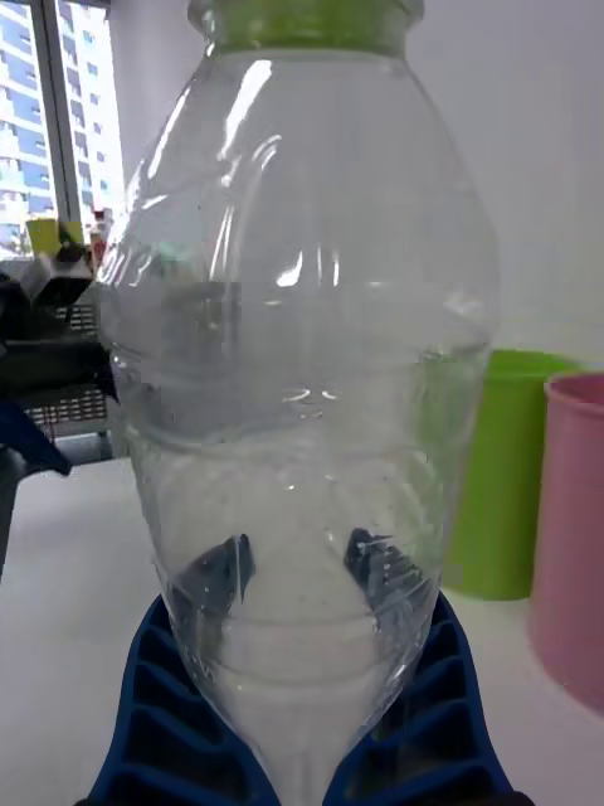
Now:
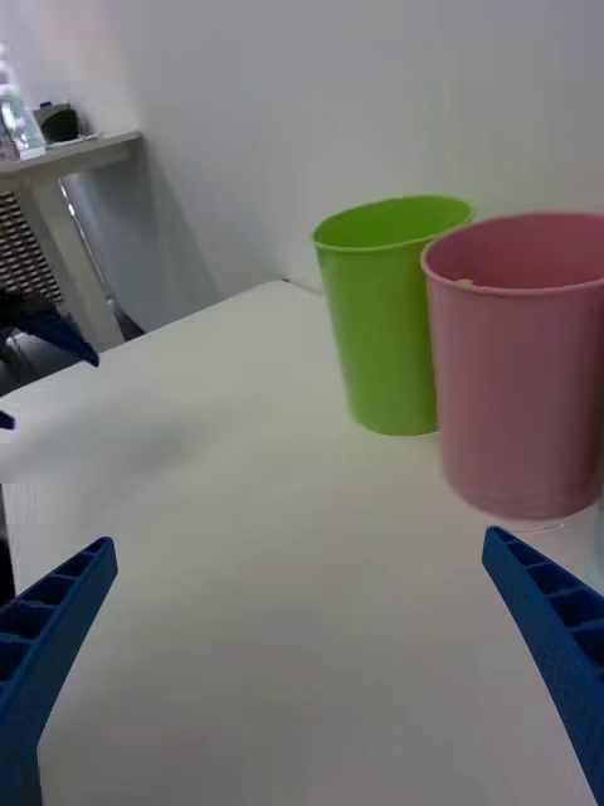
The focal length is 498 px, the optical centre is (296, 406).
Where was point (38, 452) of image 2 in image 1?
[54, 535]
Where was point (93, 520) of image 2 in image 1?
[99, 621]
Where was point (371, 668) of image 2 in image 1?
out of view
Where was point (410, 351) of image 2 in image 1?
[504, 497]
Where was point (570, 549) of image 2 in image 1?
out of view
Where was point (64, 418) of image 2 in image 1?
[91, 507]
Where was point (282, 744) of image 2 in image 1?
out of view
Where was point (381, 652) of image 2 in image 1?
out of view
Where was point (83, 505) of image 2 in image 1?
[91, 602]
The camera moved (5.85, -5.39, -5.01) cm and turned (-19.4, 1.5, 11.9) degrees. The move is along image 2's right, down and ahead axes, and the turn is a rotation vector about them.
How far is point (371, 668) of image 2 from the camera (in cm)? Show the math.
In image 1: out of view, so can't triangulate
Depth by eye ≈ 35.8 cm
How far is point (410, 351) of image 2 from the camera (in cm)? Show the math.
In image 1: (504, 497)
Lens distortion: small
Without the rotation = (504, 497) rotated by (19.4, -1.5, -11.9) degrees = (488, 284)
Shift in x = 488 − 410 = 78 px
Pixels from centre = 488 − 296 = 192 px
Depth = (focal length × move right − pixels from centre × move ahead) ÷ shift = (498 × 5.85 − 192 × (-5.01)) ÷ 78 = (2913.3 − (-961.92)) ÷ 78 = 3875.22 ÷ 78 = 49.7 cm
